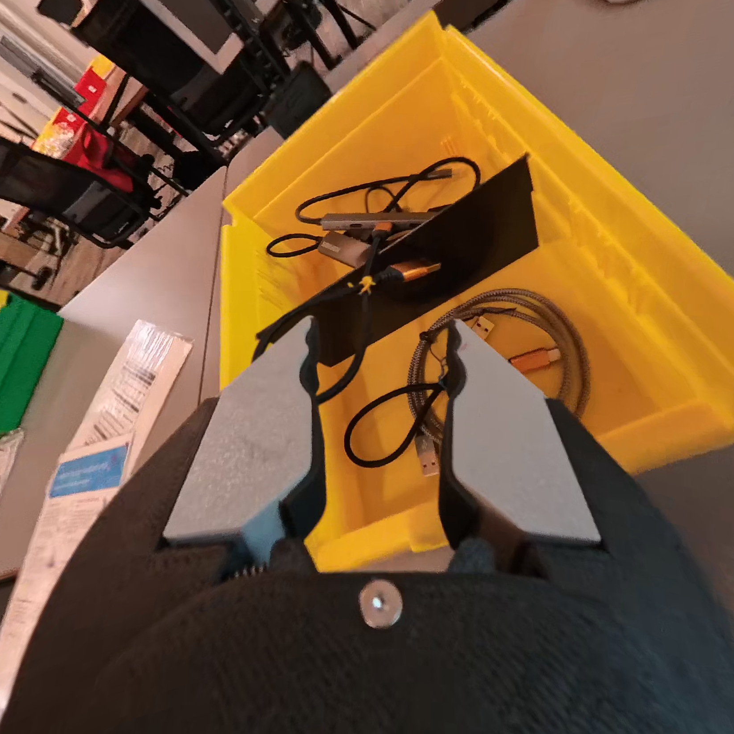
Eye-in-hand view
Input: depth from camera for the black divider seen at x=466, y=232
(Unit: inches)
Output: Roughly 8.2 in.
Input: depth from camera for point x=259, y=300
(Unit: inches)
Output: Roughly 10.8 in.
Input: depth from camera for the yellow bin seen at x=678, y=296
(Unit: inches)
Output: Roughly 4.5 in.
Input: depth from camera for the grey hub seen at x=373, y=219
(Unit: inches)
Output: Roughly 9.9 in.
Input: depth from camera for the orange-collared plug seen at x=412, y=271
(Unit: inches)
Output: Roughly 8.0 in.
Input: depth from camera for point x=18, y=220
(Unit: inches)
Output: Roughly 98.9 in.
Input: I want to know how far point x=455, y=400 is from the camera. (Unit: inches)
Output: About 3.6 in.
